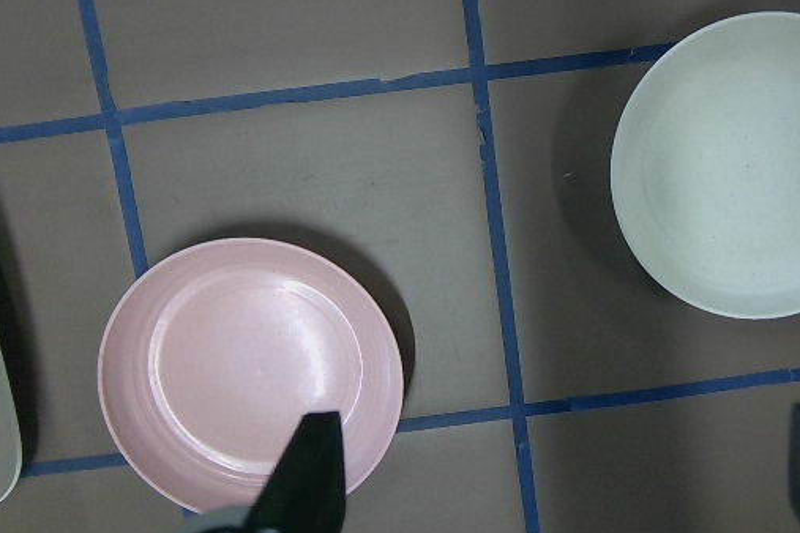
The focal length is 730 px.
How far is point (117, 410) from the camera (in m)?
0.490
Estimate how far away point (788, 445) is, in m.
0.534
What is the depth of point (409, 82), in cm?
48.4
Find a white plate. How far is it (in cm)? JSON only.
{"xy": [764, 147], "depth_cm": 49.1}
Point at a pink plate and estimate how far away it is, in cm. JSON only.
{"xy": [245, 333], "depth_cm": 50.4}
